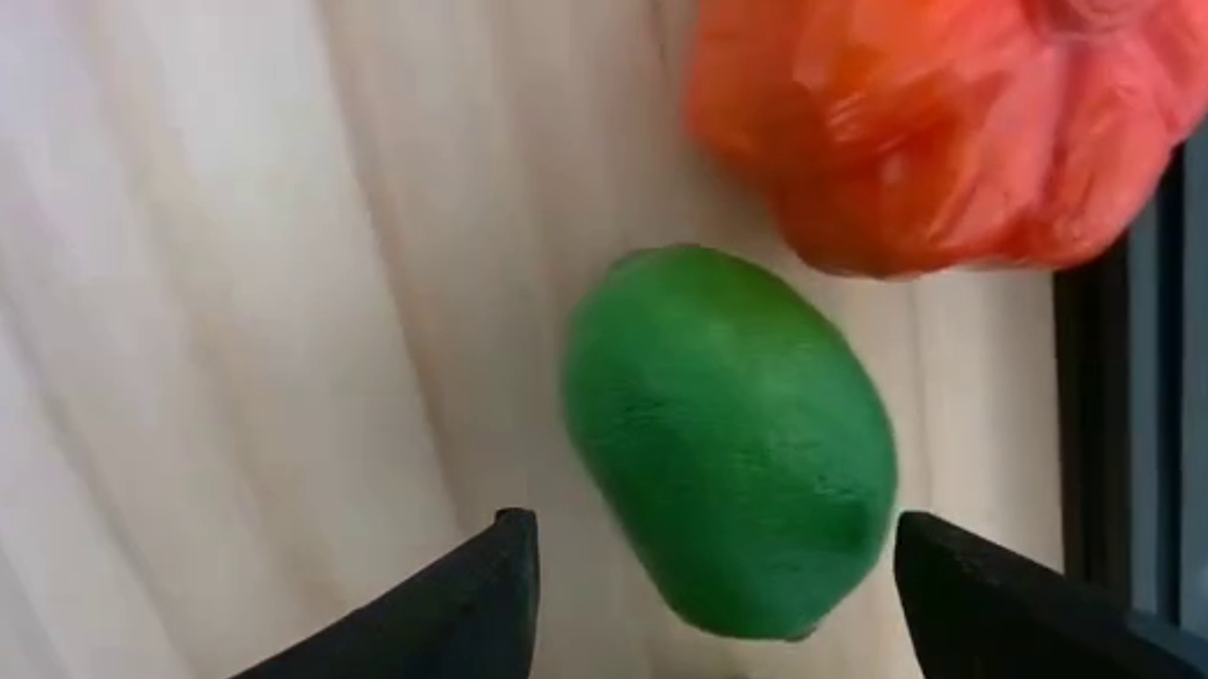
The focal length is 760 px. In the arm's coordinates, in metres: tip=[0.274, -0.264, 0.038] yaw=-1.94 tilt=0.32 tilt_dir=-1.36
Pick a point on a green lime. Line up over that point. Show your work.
Green lime: pixel (729, 441)
Where the gripper would land: (731, 538)
Gap right in the image: about -0.002 m
Gap up in the image: about 0.015 m
Image right, in the arm's axes = (cos(yaw), sin(yaw)) = (cos(-1.94), sin(-1.94)) = (-0.361, -0.933)
Image up, in the arm's axes = (-sin(yaw), cos(yaw)) = (0.933, -0.361)
Move = gap right * image right + gap up * image up = -0.002 * (-0.361, -0.933) + 0.015 * (0.933, -0.361) = (0.015, -0.004) m
New position = tip + move = (0.274, -0.264) + (0.015, -0.004) = (0.289, -0.268) m
Distance to move = sqrt(0.015^2 + (-0.004)^2) = 0.016 m
Lined up before the move (within 0.02 m)? 0.016 < 0.02, so yes
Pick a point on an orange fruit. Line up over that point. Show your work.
Orange fruit: pixel (968, 105)
Where the gripper would land: (731, 538)
Gap right in the image: about 0.022 m
Gap up in the image: about 0.058 m
Image right, in the arm's axes = (cos(yaw), sin(yaw)) = (cos(-1.94), sin(-1.94)) = (-0.361, -0.933)
Image up, in the arm's axes = (-sin(yaw), cos(yaw)) = (0.933, -0.361)
Move = gap right * image right + gap up * image up = 0.022 * (-0.361, -0.933) + 0.058 * (0.933, -0.361) = (0.046, -0.041) m
New position = tip + move = (0.274, -0.264) + (0.046, -0.041) = (0.320, -0.305) m
Distance to move = sqrt(0.046^2 + (-0.041)^2) = 0.062 m
Lined up before the move (within 0.02 m)? 0.062 >= 0.02, so no
